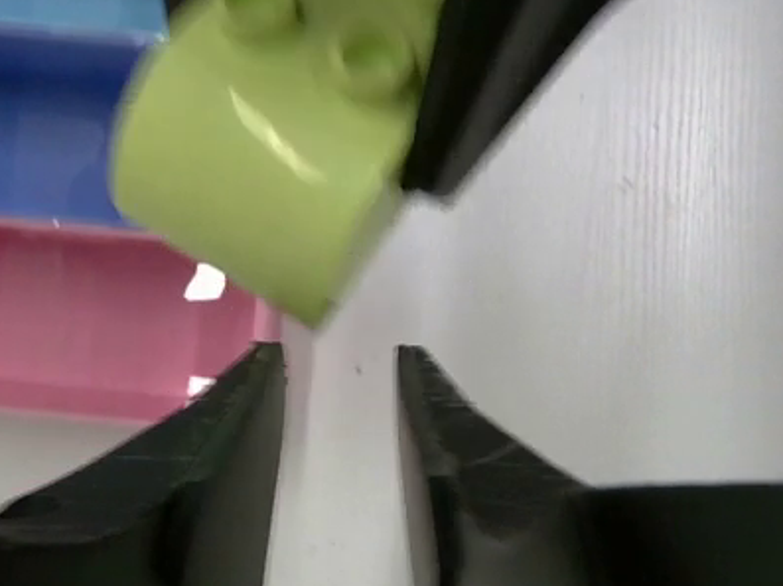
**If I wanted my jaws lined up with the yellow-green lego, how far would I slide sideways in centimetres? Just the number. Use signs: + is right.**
-0.5

